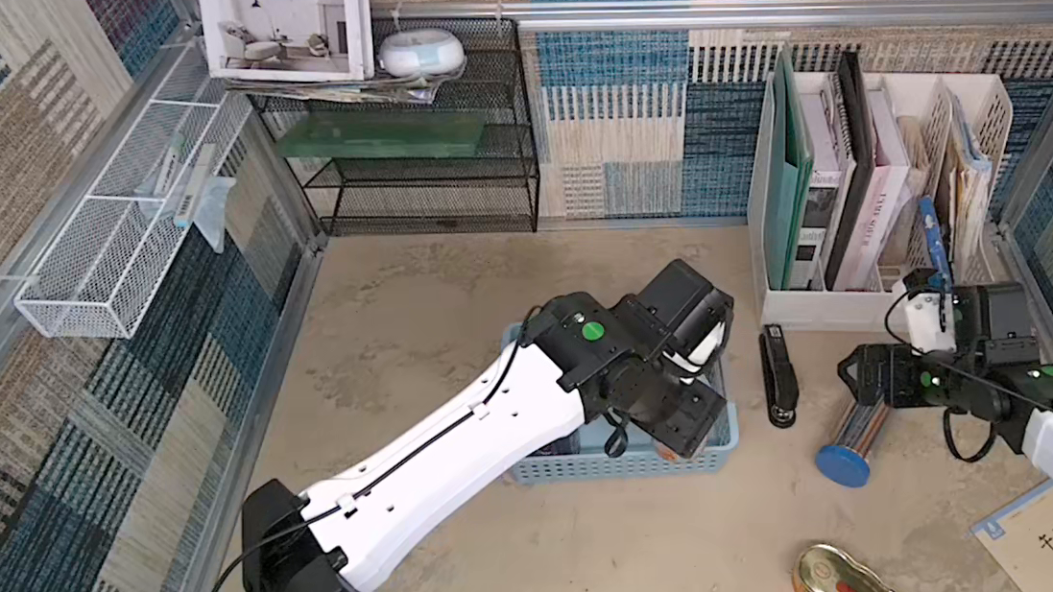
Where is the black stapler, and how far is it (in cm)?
(775, 357), 103.2 cm
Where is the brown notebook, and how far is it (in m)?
(1032, 542), 0.879 m
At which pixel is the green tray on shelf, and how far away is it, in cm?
(422, 134), 101.4 cm
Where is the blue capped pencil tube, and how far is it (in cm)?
(847, 461), 89.6 cm
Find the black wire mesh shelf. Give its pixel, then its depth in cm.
(492, 190), 121.4 cm
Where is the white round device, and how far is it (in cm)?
(411, 51), 88.1 cm
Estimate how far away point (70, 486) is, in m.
0.741
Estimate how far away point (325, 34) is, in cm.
81.7
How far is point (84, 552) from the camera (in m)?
0.758
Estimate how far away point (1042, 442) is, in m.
0.572
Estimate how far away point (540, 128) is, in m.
1.125
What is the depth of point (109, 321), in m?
0.652
